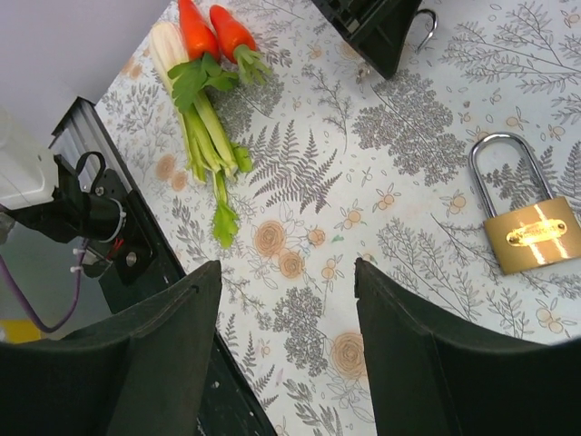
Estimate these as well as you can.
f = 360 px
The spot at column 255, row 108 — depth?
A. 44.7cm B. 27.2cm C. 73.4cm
A
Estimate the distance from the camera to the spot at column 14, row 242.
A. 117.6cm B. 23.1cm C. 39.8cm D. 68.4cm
D
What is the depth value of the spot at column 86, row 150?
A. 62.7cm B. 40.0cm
A
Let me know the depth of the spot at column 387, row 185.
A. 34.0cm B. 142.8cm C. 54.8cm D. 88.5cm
A
